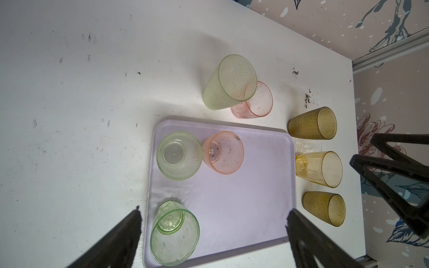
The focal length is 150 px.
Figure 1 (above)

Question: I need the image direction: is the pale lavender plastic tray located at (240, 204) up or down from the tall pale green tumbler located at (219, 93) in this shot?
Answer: down

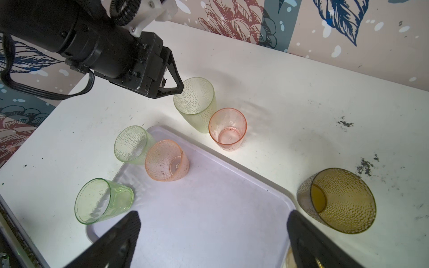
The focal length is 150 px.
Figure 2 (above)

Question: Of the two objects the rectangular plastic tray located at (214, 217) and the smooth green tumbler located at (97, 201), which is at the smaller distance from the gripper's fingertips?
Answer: rectangular plastic tray

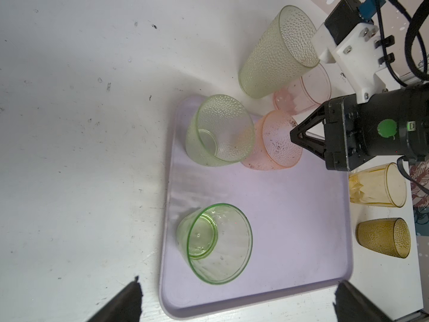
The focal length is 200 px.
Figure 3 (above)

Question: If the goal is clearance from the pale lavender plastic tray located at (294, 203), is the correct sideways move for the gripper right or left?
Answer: left

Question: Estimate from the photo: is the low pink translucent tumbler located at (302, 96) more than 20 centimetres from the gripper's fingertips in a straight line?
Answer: yes

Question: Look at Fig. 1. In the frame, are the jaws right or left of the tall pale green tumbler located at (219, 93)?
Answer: left

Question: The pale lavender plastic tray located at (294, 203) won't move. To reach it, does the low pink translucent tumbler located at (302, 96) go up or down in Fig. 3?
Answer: down

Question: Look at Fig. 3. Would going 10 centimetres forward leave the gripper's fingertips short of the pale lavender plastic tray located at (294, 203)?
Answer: yes

